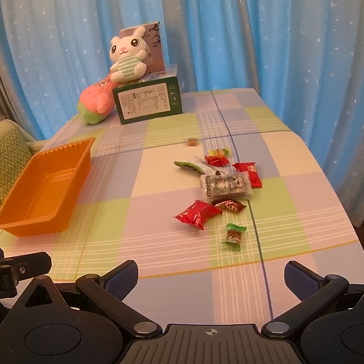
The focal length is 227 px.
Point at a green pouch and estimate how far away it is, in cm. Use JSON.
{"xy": [189, 167], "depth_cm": 44.6}
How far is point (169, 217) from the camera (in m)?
0.384
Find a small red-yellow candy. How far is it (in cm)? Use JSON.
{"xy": [218, 156], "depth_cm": 47.4}
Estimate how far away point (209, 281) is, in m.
0.298
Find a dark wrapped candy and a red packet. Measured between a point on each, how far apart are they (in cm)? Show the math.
Dark wrapped candy: at (229, 205), depth ≈ 36.9 cm
Red packet: at (197, 213), depth ≈ 33.9 cm
Difference across the image ≈ 5.1 cm
Depth difference = 36.9 − 33.9 = 3.0 cm
Straight-line distance = √(difference across the image² + depth difference²) = √(5.1² + 3.0²) = 5.9 cm
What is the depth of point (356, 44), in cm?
59.3
